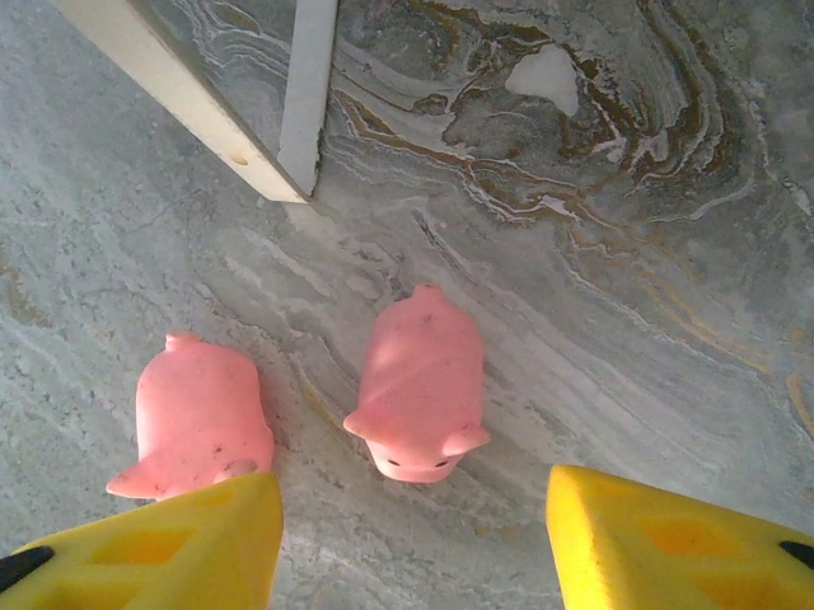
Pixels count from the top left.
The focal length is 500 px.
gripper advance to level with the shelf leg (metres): 0.087
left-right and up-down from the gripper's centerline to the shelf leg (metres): left: 0.030; up: 0.067
